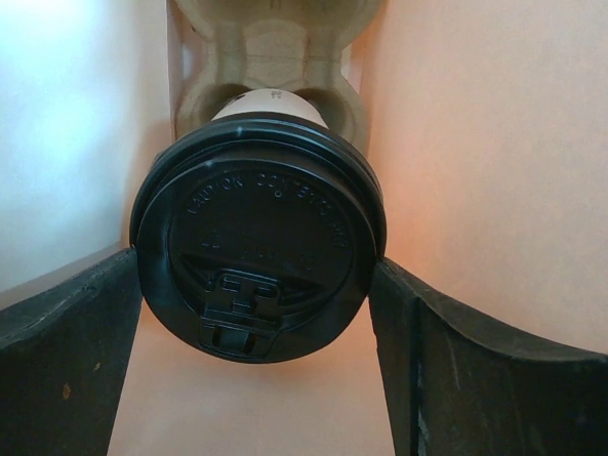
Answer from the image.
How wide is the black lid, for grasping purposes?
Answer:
Around 0.074 metres.
